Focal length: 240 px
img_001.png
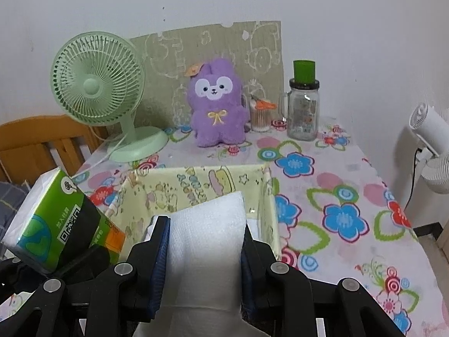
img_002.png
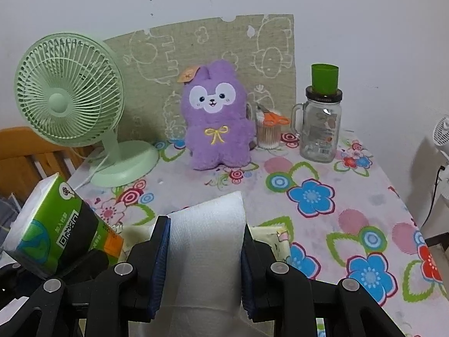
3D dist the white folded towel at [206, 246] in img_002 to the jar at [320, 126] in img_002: 381 mm
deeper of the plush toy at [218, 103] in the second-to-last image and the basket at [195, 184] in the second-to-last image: the plush toy
